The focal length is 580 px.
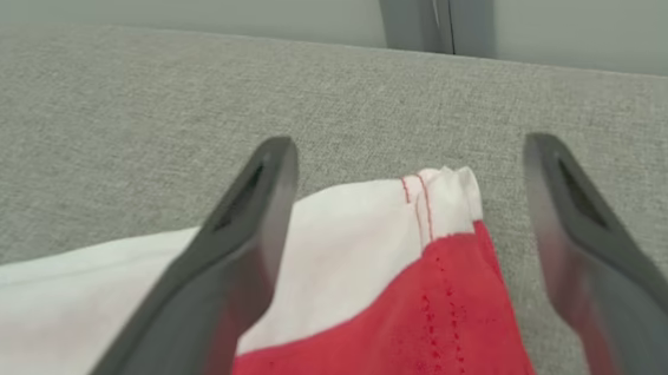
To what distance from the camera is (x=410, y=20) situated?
53.1cm

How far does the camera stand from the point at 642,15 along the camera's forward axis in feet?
1.484

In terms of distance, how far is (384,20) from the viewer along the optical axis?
544mm

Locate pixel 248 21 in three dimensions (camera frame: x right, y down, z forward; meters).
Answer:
(-0.088, -0.175, 0.607)

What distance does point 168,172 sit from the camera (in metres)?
0.222

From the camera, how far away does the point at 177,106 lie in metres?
0.250

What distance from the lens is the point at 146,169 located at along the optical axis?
22.7 cm

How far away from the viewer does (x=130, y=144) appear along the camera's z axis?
239mm

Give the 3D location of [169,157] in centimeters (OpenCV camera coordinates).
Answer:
(-6.2, -1.2, 22.9)

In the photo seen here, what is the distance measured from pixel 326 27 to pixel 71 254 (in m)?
0.424

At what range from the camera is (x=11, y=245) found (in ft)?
0.699

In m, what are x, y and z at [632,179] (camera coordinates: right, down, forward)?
(0.098, -0.002, 0.183)

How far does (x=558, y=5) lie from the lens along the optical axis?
47.2cm

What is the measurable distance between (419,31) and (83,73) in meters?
0.337
